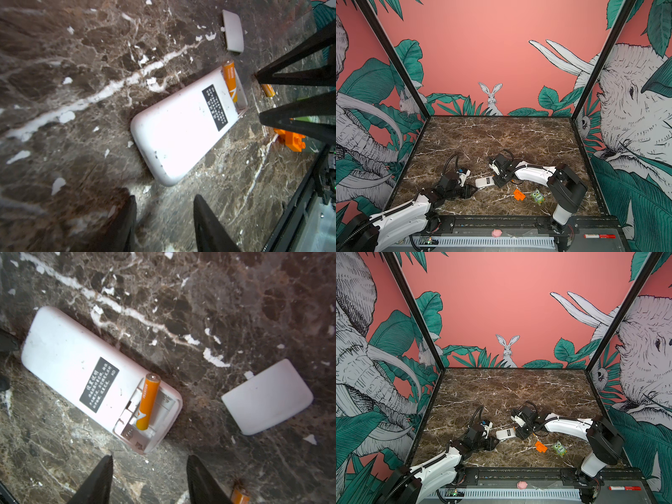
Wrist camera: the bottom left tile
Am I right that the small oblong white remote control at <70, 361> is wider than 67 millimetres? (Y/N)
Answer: N
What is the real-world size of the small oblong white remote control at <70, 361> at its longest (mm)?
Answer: 131
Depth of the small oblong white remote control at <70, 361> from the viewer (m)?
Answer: 0.108
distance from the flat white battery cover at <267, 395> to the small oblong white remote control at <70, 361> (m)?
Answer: 0.144
